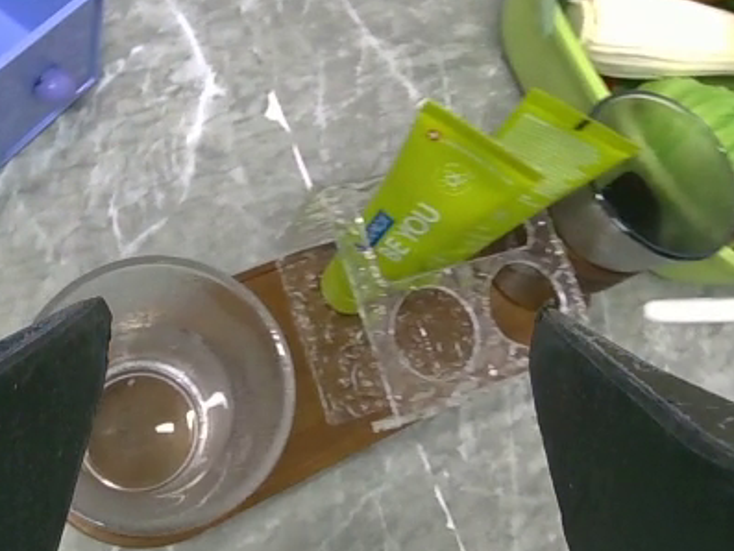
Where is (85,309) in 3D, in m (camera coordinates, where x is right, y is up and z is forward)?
(-0.054, -0.007, 0.138)

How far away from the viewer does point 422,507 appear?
1.227 ft

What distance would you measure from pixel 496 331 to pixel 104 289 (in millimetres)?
155

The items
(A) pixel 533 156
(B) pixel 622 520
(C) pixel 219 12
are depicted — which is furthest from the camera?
(C) pixel 219 12

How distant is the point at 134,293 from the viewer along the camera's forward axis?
237 mm

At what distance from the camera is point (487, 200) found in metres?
0.25

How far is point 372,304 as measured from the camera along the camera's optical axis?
0.919 ft

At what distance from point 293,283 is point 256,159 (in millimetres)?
87

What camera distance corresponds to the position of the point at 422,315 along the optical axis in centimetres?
28.9

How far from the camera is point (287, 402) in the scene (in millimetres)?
228

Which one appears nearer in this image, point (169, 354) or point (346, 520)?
point (169, 354)

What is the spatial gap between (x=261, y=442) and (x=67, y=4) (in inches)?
9.59

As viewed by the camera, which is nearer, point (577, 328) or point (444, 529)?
point (577, 328)

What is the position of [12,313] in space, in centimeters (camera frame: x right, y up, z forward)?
(-16.7, -1.8, 33.5)

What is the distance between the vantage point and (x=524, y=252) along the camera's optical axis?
314 mm

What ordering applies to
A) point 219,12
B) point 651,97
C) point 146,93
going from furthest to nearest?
1. point 219,12
2. point 146,93
3. point 651,97

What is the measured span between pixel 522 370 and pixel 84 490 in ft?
0.56

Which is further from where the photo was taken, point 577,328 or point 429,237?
point 429,237

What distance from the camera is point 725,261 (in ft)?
1.29

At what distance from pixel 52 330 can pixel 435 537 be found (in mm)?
290

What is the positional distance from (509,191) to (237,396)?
0.394 feet

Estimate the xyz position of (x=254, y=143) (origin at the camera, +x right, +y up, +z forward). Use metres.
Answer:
(-0.064, 0.075, 0.407)

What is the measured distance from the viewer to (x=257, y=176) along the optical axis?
1.316 ft
